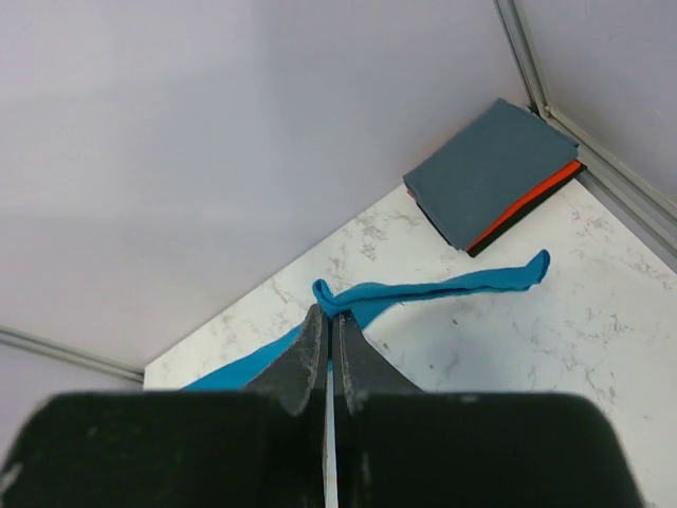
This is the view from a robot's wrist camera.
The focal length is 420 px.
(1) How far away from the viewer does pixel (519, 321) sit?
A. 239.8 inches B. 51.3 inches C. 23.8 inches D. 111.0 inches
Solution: C. 23.8 inches
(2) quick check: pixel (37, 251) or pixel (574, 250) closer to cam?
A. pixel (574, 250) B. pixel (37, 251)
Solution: A. pixel (574, 250)
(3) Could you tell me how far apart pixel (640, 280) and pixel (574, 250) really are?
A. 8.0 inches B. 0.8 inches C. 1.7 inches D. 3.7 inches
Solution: D. 3.7 inches
